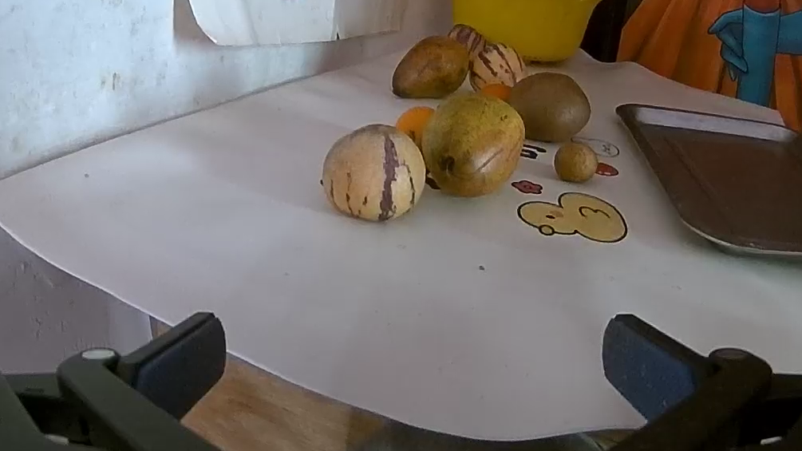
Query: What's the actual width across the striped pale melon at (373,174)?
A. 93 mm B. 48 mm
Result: B. 48 mm
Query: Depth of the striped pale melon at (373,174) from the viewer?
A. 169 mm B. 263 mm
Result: B. 263 mm
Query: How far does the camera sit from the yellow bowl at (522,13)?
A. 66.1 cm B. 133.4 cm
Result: A. 66.1 cm
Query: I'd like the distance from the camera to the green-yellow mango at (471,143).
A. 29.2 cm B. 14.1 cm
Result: A. 29.2 cm
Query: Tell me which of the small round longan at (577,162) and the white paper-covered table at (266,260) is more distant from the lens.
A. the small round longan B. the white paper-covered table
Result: A. the small round longan
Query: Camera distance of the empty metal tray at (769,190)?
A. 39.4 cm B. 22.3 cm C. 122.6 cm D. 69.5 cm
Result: A. 39.4 cm
